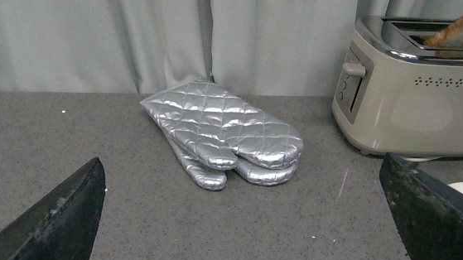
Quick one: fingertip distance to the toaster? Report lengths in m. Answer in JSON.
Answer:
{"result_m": 0.441}
